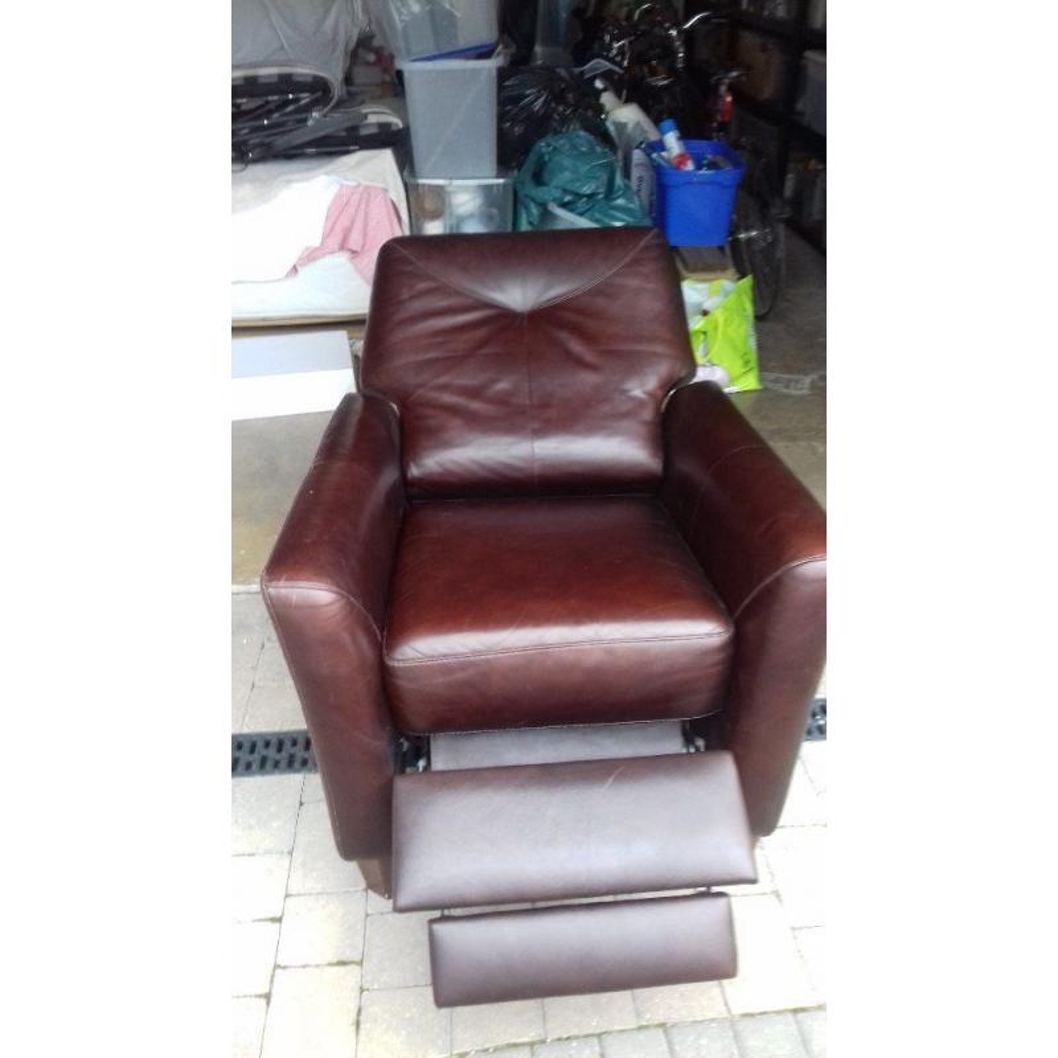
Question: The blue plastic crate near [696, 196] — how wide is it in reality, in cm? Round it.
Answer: ~33 centimeters.

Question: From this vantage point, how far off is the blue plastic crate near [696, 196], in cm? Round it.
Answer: ~381 centimeters.

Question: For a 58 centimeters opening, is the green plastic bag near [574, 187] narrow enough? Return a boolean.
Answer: True

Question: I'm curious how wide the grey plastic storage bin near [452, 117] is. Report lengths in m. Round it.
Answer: ~0.36 meters.

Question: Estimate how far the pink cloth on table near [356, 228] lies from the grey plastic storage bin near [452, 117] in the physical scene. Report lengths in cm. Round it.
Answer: ~46 centimeters.

